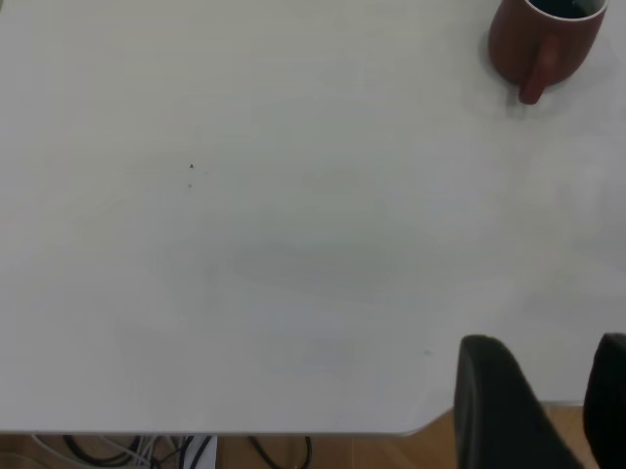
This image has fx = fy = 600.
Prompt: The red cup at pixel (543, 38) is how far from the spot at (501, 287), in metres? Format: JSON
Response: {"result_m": 0.220}

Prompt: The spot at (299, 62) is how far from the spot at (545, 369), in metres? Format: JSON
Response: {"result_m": 0.357}

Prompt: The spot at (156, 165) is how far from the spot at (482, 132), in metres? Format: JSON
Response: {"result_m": 0.297}

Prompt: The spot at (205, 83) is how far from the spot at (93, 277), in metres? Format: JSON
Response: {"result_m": 0.213}

